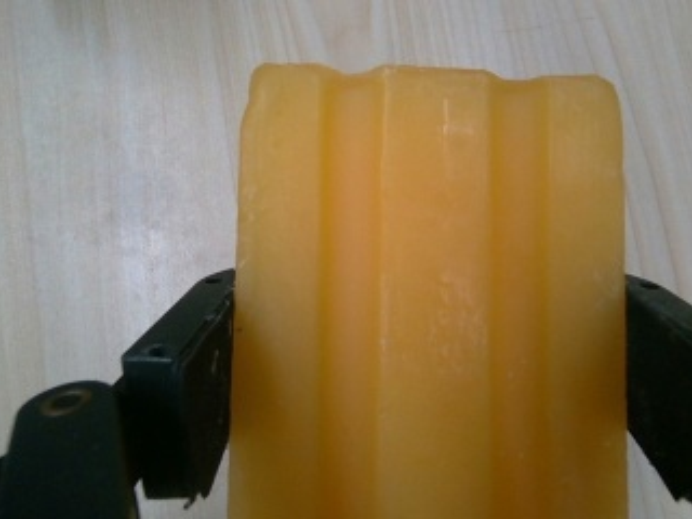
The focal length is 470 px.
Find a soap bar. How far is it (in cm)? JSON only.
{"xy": [429, 347], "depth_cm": 7.6}
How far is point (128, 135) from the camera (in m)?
0.20
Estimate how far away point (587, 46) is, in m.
0.22
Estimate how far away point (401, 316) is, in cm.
7.6
